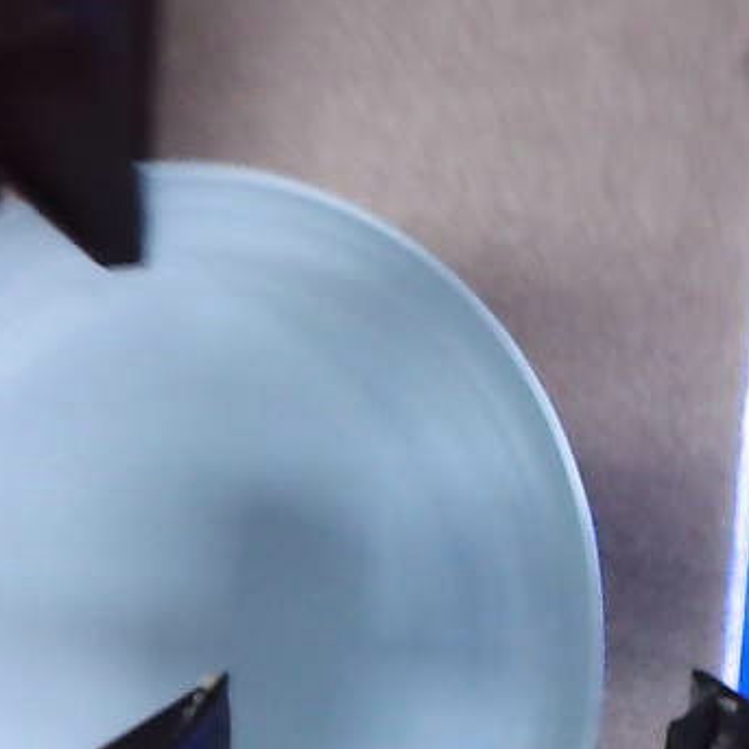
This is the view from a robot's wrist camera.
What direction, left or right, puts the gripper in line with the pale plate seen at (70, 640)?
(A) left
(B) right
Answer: A
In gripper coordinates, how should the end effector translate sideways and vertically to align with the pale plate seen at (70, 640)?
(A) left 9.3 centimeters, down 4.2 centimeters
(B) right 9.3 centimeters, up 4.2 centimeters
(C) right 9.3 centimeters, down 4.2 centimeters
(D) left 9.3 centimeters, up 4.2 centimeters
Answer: A
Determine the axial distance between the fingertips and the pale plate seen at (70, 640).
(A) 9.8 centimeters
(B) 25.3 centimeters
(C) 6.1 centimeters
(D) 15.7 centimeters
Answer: A
